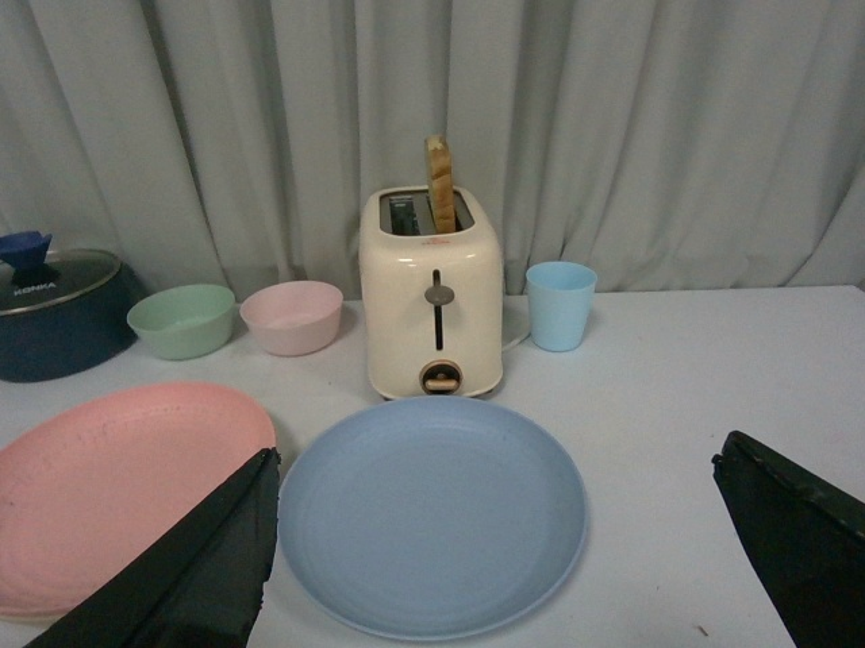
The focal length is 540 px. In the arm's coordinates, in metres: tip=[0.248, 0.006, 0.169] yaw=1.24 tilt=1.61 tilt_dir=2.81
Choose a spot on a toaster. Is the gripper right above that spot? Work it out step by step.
Toaster: at (430, 286)
Going straight down, the gripper lands: below the picture
Gap right in the picture ≈ -0.014 m
Gap up in the picture ≈ 0.342 m
Picture right, in the arm's axes = (cos(yaw), sin(yaw)) = (cos(1.24), sin(1.24)) = (0.325, 0.946)
Picture up, in the arm's axes = (-sin(yaw), cos(yaw)) = (-0.946, 0.325)
Move = gap right × picture right + gap up × picture up = -0.014 × (0.325, 0.946) + 0.342 × (-0.946, 0.325) = (-0.328, 0.098) m
Target = tip + move = (0.248, 0.006) + (-0.328, 0.098) = (-0.080, 0.104) m
Length of the move = √((-0.328)² + 0.098²) = 0.342 m
Lined up (within 0.02 m)? 0.342 ≥ 0.02, so no
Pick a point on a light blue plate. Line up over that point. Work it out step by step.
Light blue plate: at (434, 509)
Going straight down, the gripper lands: below the picture
Gap right in the picture ≈ -0.015 m
Gap up in the picture ≈ 0.221 m
Picture right, in the arm's axes = (cos(yaw), sin(yaw)) = (cos(1.24), sin(1.24)) = (0.325, 0.946)
Picture up, in the arm's axes = (-sin(yaw), cos(yaw)) = (-0.946, 0.325)
Move = gap right × picture right + gap up × picture up = -0.015 × (0.325, 0.946) + 0.221 × (-0.946, 0.325) = (-0.214, 0.058) m
Target = tip + move = (0.248, 0.006) + (-0.214, 0.058) = (0.034, 0.064) m
Length of the move = √((-0.214)² + 0.058²) = 0.222 m
Already lined up (within 0.02 m)? 0.222 ≥ 0.02, so no
